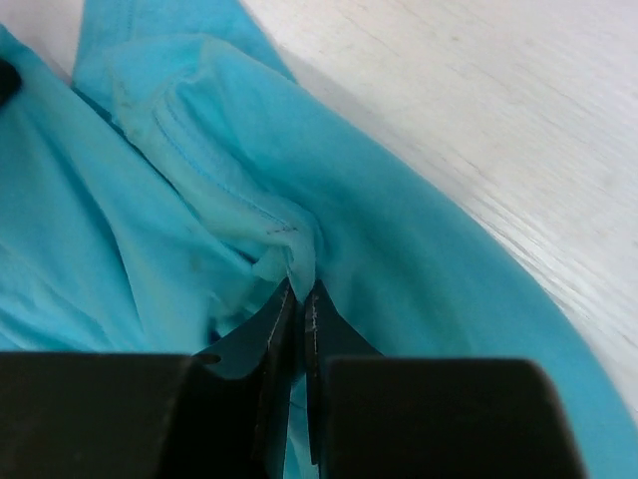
pixel <342, 195> depth value	16.2 centimeters
pixel <565, 30> depth value	14.7 centimeters
pixel <586, 368> depth value	14.7 centimeters
pixel <265, 259> depth value	16.2 centimeters
